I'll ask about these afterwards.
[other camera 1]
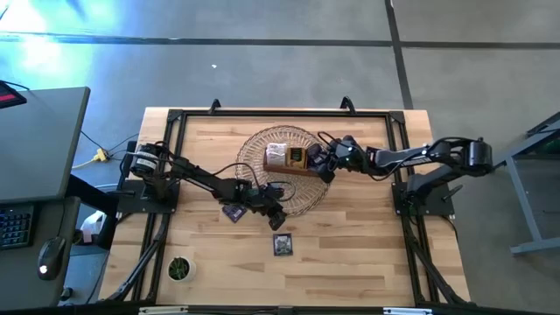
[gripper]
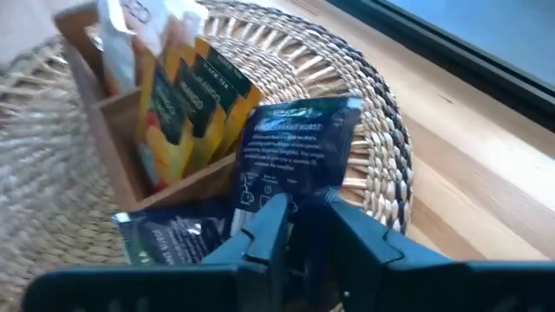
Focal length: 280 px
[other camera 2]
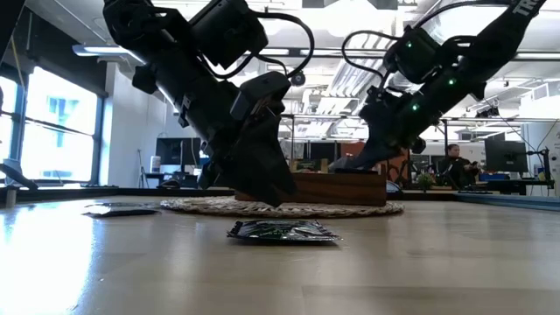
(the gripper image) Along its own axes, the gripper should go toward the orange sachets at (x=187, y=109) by 62mm to the left and 26mm up.
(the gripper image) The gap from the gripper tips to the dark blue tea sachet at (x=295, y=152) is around 21mm.
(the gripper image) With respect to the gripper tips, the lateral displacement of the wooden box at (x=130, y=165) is 97mm to the left.
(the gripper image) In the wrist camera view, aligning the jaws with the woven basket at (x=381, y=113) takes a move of 66mm to the right and 11mm up.
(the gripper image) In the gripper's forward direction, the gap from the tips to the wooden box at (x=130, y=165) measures 51mm.
